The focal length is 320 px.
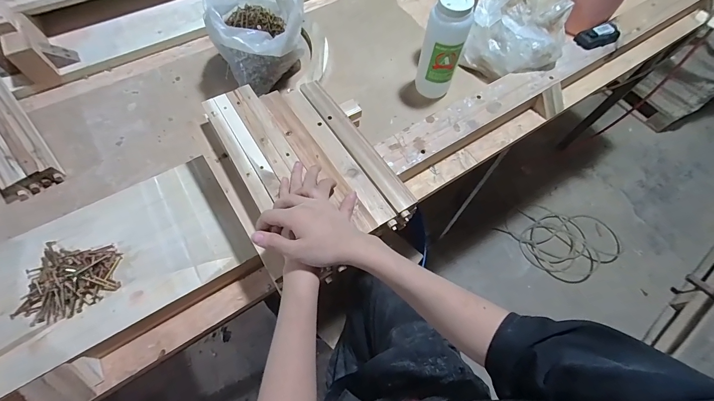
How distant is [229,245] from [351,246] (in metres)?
0.28

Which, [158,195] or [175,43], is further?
[175,43]

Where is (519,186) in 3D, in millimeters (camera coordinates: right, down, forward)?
(808, -71, 1567)

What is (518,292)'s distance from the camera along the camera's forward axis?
1.36m

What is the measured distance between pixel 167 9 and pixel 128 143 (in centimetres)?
40.0

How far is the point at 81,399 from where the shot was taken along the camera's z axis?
451 millimetres

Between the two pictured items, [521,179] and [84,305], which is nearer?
[84,305]

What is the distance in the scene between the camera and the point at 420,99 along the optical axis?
74.7cm

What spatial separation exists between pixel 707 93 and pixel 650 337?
125.0cm

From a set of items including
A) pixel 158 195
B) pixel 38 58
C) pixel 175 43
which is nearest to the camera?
pixel 158 195

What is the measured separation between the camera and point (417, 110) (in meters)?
0.73

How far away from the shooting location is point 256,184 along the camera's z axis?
1.437 ft

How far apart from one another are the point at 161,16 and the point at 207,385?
1242mm

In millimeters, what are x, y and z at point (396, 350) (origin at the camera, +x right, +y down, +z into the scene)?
(71, 269, 564)

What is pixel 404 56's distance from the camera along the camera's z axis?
2.650 ft

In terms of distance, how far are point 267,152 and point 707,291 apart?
1.77 m

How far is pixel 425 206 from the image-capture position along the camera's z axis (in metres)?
1.39

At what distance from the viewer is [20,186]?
58.4 cm

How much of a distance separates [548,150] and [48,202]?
1.92 metres

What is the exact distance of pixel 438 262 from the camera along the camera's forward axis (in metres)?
1.41

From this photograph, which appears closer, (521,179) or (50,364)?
(50,364)

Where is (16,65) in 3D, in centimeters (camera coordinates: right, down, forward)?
(-71.0, -28.1, 65.6)

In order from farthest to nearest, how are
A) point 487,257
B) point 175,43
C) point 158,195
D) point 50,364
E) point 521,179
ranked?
1. point 521,179
2. point 487,257
3. point 175,43
4. point 158,195
5. point 50,364
